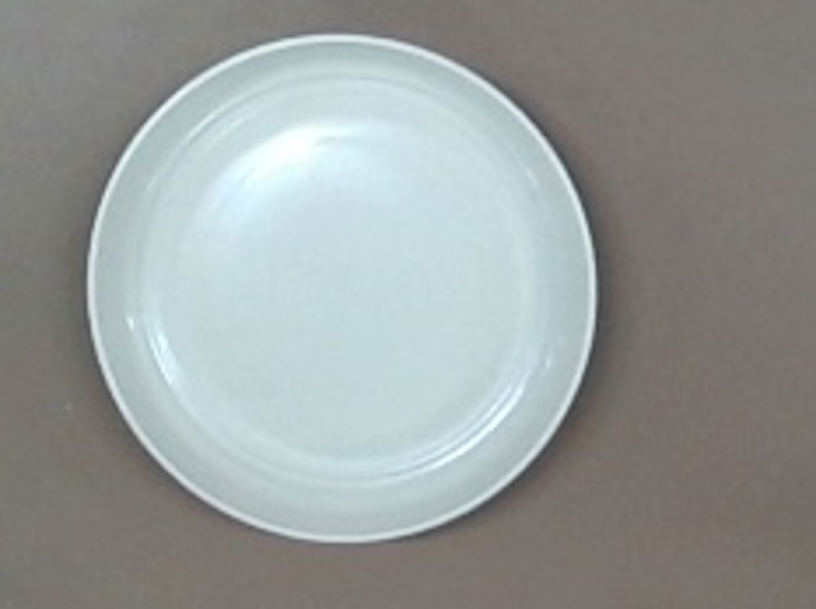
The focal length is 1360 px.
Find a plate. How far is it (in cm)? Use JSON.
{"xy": [341, 257], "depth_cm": 54.4}
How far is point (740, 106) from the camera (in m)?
0.534
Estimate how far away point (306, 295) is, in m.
0.547
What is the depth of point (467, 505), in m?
0.539
